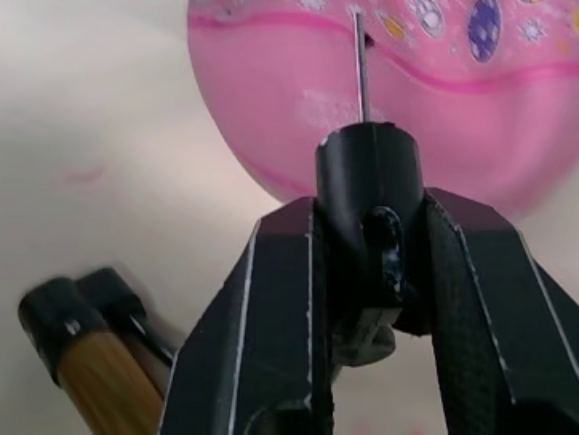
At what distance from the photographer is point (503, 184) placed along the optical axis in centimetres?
20.2

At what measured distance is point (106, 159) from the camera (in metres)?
0.342

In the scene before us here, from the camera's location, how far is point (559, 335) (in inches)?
2.51

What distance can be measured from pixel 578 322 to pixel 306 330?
0.029 m

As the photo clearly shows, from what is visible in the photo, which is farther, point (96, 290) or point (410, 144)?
point (96, 290)

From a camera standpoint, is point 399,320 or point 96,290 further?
point 96,290

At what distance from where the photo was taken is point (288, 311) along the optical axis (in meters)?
0.067

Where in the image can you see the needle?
(360, 69)

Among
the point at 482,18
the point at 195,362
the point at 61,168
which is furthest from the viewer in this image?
the point at 61,168

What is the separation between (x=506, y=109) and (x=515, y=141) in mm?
12

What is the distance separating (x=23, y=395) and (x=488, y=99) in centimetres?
20.9

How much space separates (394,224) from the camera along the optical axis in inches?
3.41

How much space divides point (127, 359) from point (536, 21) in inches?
7.29

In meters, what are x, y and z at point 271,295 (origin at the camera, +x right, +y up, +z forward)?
(-0.002, -0.008, 0.070)

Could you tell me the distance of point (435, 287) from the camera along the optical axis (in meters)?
0.085

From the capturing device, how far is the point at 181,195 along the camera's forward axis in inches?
12.34

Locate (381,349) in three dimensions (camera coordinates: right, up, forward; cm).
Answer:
(1.4, -2.0, 9.7)

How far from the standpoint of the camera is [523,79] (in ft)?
0.666
